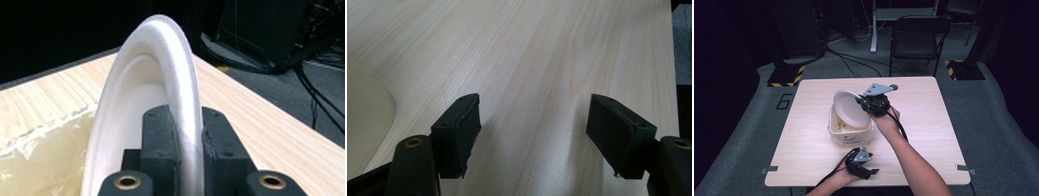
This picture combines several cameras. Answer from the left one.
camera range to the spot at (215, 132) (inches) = 3.5
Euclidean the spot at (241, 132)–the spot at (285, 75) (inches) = 58.5
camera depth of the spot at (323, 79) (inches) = 72.8
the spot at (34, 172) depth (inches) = 8.5
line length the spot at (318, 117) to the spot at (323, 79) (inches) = 14.9
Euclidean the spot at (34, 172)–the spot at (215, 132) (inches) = 6.8
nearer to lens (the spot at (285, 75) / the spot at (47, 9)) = spot at (47, 9)
